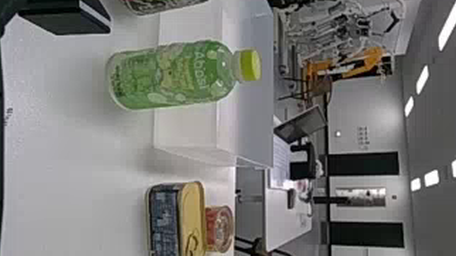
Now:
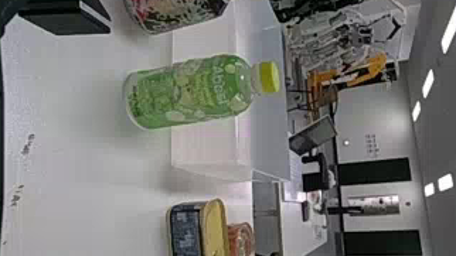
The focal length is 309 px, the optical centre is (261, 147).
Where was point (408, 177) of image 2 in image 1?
[396, 171]
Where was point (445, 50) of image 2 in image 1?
[441, 47]
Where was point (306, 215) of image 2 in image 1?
[291, 203]
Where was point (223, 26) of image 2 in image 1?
[210, 10]
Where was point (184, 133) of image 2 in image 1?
[166, 116]
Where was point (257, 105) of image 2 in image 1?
[242, 92]
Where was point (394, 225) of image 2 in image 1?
[379, 217]
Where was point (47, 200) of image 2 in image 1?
[24, 173]
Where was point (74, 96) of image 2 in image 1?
[55, 73]
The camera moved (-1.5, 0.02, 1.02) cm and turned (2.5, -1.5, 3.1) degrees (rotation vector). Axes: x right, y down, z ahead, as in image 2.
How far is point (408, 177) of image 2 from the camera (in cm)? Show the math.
Match in image 1: (396, 171)
Lens distortion: small
With the camera's turn undone = (396, 171) rotated by (-2.5, 1.5, -3.1) degrees = (408, 177)
Disparity in x = 408 - 408 = 0 px, too small to triangulate
Estimated depth ≈ 819.8 cm
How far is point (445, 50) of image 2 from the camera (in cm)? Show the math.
Match in image 1: (441, 47)
Lens distortion: small
With the camera's turn undone = (441, 47) rotated by (-2.5, 1.5, -3.1) degrees = (444, 51)
Disparity in x = 444 - 445 = -1 px, too small to triangulate
Estimated depth ≈ 570.6 cm
